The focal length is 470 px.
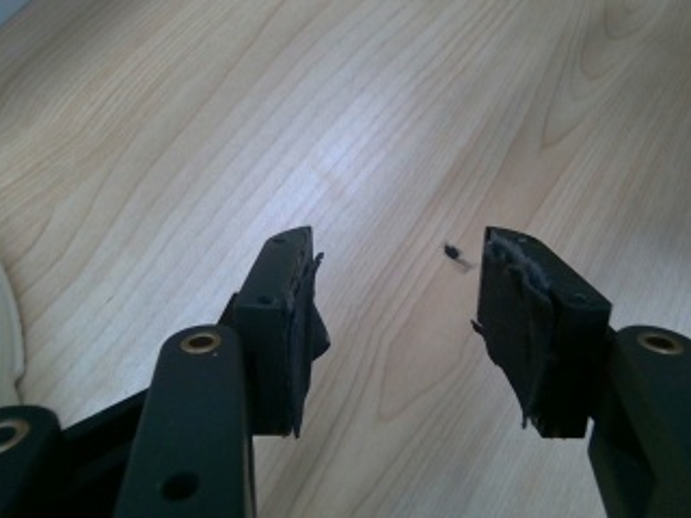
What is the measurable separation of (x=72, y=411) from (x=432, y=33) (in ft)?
0.653

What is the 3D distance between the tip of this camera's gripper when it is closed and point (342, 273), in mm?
54

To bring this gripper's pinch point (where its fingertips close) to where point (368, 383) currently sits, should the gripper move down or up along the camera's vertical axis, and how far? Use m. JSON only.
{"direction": "down", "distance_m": 0.039}

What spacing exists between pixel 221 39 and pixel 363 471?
17.2cm

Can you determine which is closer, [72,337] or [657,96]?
[72,337]

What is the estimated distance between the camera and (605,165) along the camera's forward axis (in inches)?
7.54

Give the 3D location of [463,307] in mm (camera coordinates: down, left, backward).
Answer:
(17, -42, -165)

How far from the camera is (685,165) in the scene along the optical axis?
196mm

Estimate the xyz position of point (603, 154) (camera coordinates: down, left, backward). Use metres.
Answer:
(-0.044, -0.108, -0.193)

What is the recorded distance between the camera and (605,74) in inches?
8.18

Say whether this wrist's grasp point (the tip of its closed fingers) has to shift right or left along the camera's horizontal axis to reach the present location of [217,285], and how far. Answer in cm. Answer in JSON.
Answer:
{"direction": "left", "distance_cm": 5.5}

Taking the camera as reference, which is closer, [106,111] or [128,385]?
[128,385]

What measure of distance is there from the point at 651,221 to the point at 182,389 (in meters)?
0.192

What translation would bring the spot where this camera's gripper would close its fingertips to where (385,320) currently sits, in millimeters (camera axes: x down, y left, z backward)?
(19, -2, -49)

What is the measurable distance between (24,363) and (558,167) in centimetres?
20.2

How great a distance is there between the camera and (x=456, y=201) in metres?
0.179

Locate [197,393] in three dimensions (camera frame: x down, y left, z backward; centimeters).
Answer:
(1.8, 2.0, -6.3)

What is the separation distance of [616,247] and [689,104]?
8.7cm

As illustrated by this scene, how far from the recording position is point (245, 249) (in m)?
0.164

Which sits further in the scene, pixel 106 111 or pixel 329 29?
pixel 329 29

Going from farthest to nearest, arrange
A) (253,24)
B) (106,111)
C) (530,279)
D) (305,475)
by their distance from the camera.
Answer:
1. (253,24)
2. (106,111)
3. (305,475)
4. (530,279)

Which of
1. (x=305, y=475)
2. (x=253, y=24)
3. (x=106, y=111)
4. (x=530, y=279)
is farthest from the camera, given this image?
(x=253, y=24)

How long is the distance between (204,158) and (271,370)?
0.385ft

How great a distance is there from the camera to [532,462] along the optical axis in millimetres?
150

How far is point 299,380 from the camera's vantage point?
0.285 feet

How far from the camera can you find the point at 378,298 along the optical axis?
6.40 inches

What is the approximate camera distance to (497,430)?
6.00 inches
